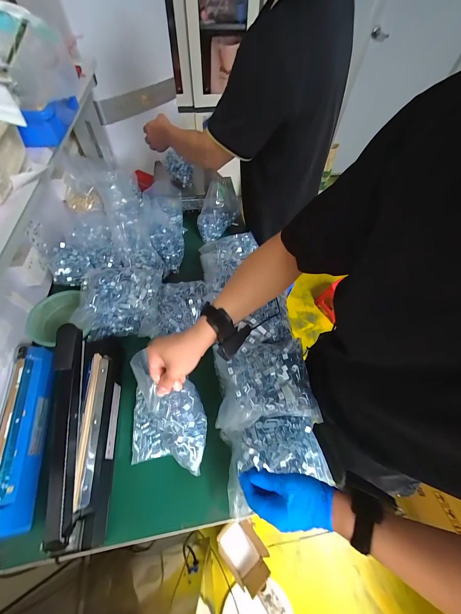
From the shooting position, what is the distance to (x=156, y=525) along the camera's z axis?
51.8cm

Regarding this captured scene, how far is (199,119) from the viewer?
1860 mm

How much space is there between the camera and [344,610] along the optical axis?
3.096 feet

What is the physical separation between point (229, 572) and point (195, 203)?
1566mm

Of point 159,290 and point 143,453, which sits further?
point 159,290

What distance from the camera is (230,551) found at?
1.004 metres

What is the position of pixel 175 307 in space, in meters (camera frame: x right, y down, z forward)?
(-0.154, 0.001, 0.651)

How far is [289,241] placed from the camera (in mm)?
392

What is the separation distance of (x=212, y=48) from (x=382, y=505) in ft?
8.261

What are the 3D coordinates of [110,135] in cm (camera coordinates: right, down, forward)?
(-57.7, -82.3, 111.8)

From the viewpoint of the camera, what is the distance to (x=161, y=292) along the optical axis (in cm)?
69.9

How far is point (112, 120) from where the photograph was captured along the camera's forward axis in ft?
3.645

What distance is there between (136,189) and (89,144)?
417 mm

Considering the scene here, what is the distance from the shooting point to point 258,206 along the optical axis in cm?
83.9

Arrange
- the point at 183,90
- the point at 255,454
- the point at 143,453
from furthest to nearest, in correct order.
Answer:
the point at 183,90
the point at 143,453
the point at 255,454

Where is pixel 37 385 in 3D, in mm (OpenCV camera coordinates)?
(-498, 204, 601)

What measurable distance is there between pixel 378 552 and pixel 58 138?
34.59 inches

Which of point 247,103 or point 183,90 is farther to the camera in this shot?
point 183,90

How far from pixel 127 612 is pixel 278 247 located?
4.265ft

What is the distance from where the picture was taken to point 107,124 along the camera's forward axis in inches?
42.65

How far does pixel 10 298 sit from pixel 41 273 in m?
0.115

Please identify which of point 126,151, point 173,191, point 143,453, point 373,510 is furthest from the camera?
point 126,151
